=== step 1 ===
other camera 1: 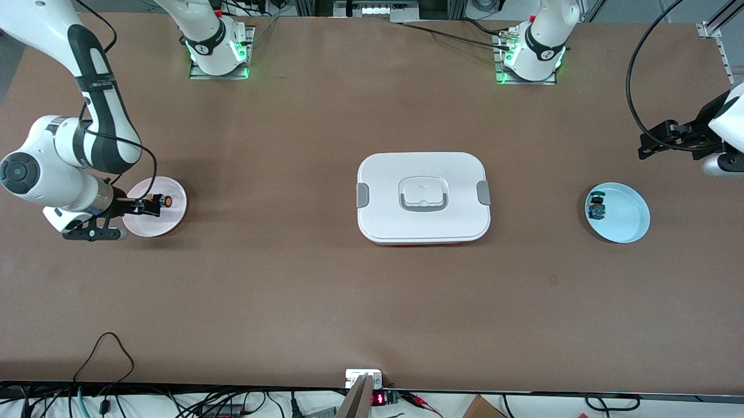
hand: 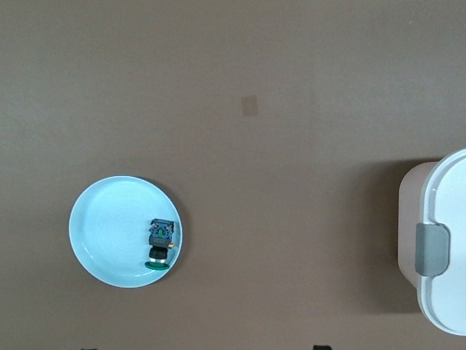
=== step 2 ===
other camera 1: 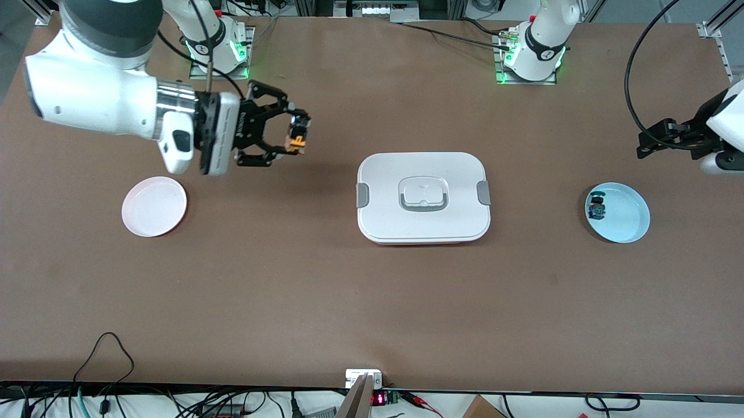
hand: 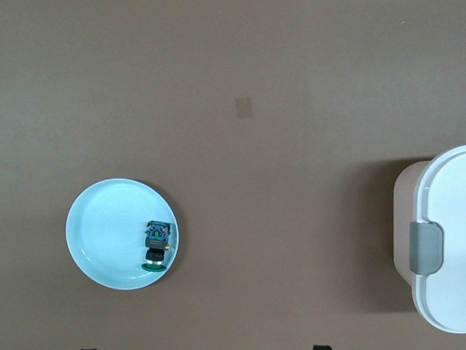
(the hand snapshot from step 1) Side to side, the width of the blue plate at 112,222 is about 18.4 cm.
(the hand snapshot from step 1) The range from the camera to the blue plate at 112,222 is 59.2 cm.
